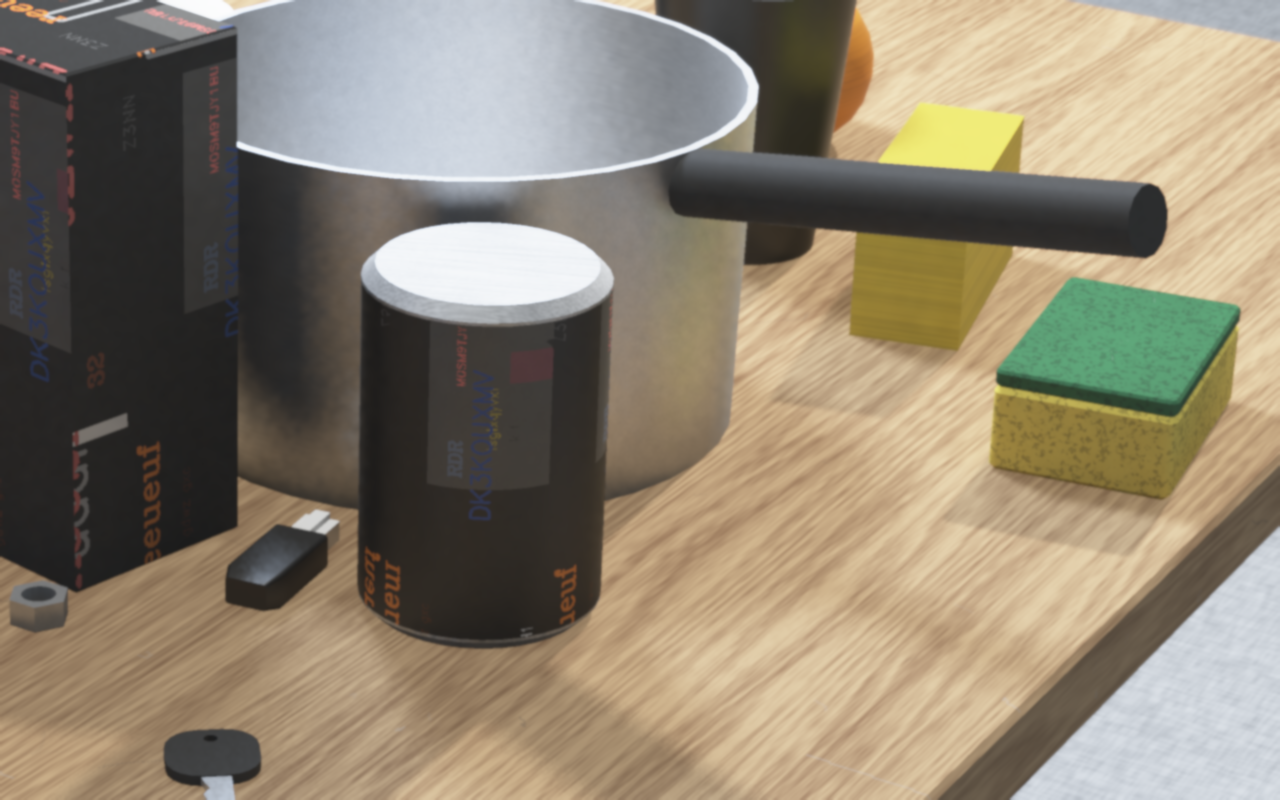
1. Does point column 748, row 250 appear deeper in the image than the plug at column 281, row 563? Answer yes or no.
yes
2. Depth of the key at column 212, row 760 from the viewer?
It's about 106.0 cm away.
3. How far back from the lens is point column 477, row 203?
117.4 cm, roughly.
